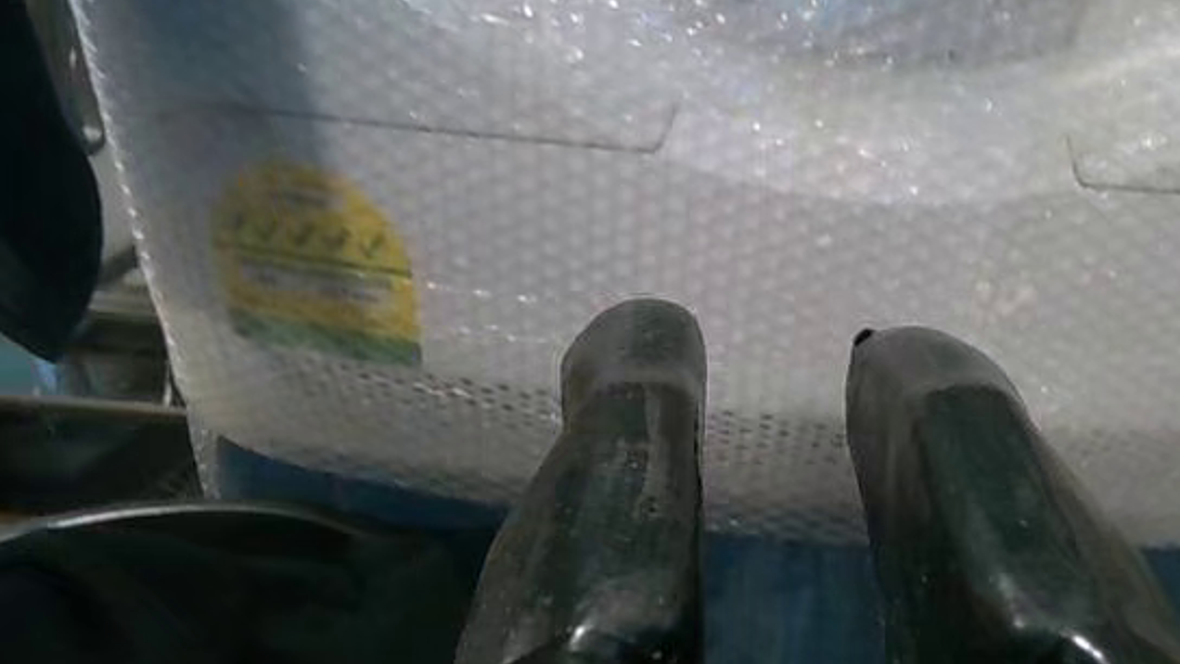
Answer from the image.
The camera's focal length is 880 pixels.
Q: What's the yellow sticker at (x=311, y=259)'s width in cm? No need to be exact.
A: around 8 centimetres
